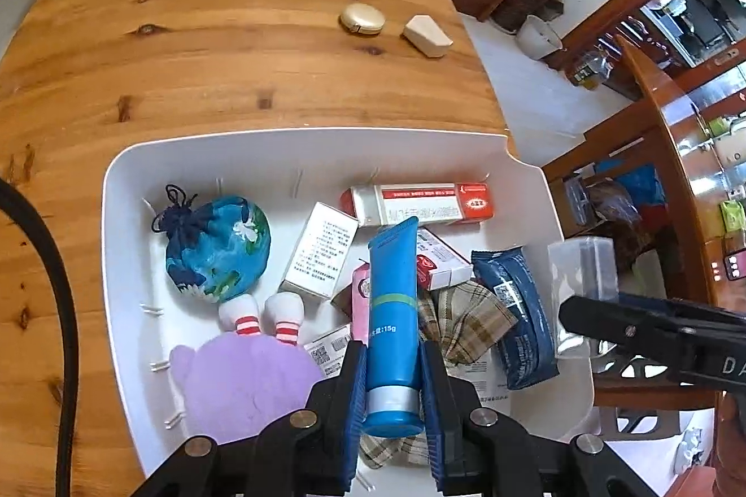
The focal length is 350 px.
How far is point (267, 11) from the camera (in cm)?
28.2
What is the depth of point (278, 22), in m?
0.283
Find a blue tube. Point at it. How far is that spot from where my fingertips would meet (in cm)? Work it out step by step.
Where the fingertips would meet: at (388, 355), depth ≈ 13.1 cm
Blue tube: at (392, 315), depth ≈ 11.8 cm
Forward = object depth - fingertip depth = 11.8 - 13.1 = -1.3 cm
Right of the fingertips ≈ 0.1 cm
Down from the fingertips ≈ -1.8 cm
Straight-line distance = √(forward² + right² + down²) = √((-1.3)² + 0.1² + (-1.8)²) = 2.2 cm
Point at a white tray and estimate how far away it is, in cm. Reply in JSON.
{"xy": [124, 281], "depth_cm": 14.6}
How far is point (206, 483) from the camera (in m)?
0.053
